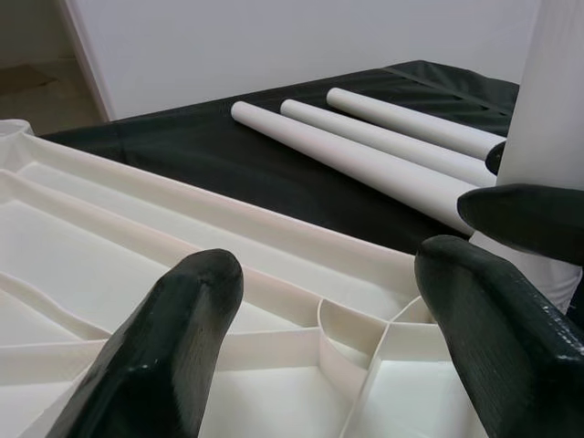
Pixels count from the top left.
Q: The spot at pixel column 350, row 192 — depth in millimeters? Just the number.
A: 348
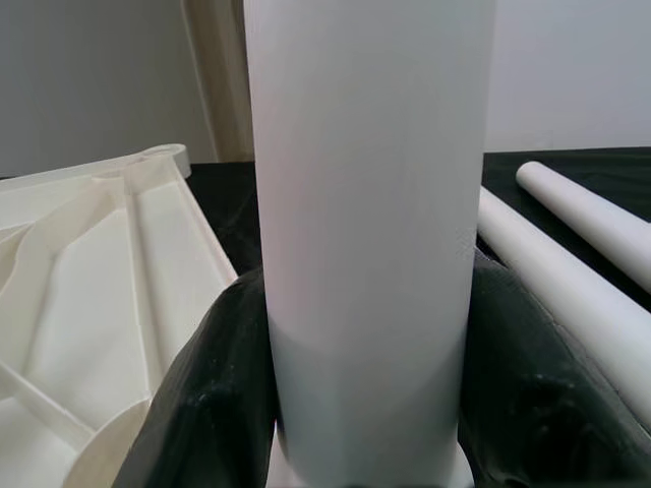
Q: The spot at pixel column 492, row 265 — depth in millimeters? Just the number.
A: 72
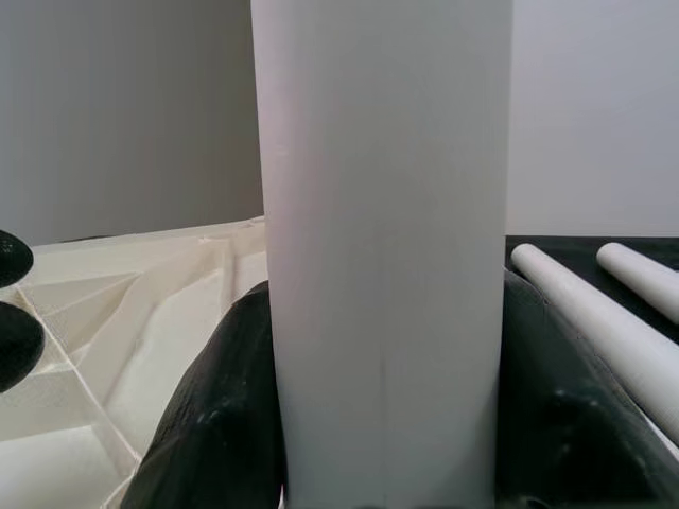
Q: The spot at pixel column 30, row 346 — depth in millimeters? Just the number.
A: 131
